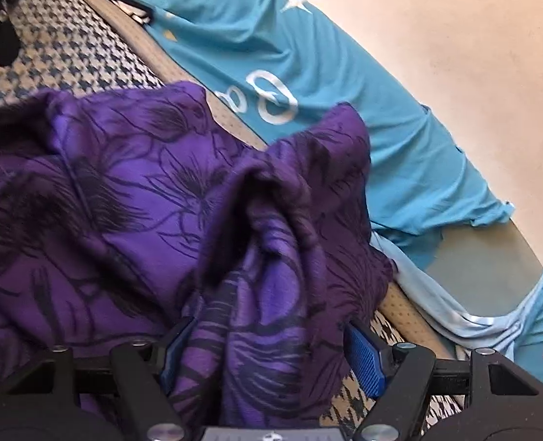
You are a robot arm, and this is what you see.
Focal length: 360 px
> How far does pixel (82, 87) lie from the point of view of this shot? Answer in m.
0.275
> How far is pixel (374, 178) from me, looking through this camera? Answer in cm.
37.3
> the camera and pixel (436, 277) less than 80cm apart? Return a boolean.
true
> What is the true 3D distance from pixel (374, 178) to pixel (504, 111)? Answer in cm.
22.0
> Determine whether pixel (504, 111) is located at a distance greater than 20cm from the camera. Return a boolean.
true
